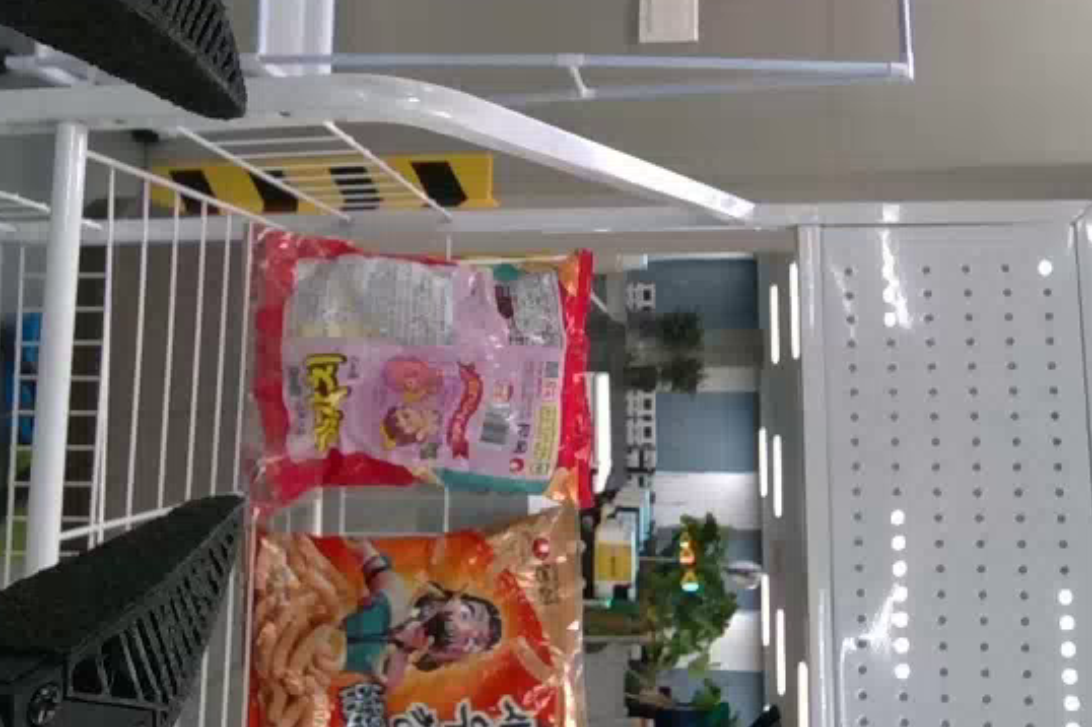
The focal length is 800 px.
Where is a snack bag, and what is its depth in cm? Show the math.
Position in the image: (411, 652)
Edge pixels: (252, 669), (579, 638)
Size in pixels = sqrt((579 - 252)^2 + (669 - 638)^2) = 328 px
Real size: about 20.2 cm
Depth = focal length * real size / size in pixels = 800 * 20.2 / 328 = 49.3 cm
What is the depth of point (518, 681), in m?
0.498
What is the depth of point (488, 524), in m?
0.532
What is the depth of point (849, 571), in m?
0.513
